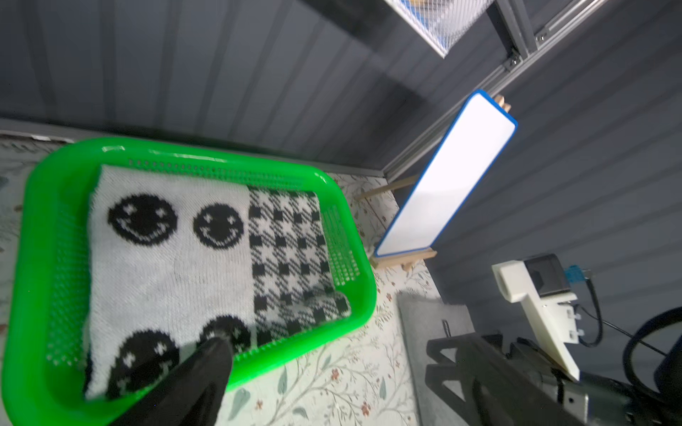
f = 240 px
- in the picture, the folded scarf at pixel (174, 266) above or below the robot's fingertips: above
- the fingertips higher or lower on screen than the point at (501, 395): higher
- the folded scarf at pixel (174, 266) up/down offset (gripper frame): down by 9.0 cm
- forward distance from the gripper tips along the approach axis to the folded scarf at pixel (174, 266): 15.8 cm
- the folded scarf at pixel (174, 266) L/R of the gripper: left
